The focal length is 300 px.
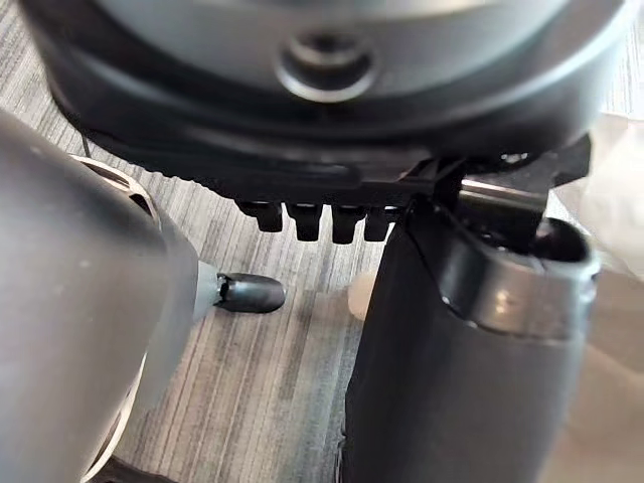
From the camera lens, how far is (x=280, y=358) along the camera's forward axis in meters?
0.58

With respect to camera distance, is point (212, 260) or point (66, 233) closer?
point (66, 233)

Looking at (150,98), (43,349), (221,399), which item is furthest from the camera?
(221,399)

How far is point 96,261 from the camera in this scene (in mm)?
135

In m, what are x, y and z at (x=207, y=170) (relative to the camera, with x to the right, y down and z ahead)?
(-0.026, -0.018, 0.061)

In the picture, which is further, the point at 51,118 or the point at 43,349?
the point at 51,118

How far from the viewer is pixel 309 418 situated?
1.925ft

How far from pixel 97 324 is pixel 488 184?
173mm

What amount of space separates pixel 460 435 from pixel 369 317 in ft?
0.10

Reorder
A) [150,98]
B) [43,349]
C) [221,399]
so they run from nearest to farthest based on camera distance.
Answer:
1. [150,98]
2. [43,349]
3. [221,399]

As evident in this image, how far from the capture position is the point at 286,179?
0.06 m

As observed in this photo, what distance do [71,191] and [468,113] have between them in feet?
0.52

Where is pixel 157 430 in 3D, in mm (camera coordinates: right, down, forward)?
(-309, 298, 528)

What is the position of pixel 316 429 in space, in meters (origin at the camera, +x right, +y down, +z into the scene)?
(-0.035, 0.331, 0.588)

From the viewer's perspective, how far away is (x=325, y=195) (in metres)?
0.07

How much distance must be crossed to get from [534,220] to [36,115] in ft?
2.67

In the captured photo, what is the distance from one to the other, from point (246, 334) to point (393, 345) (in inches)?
22.26

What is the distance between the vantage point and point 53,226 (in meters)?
0.12

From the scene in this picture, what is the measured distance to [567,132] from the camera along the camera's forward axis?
1.87 inches

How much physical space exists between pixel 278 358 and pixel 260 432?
13.5 cm

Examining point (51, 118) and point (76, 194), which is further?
point (51, 118)

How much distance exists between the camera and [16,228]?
4.33 inches

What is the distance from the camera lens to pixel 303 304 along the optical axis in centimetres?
60.4
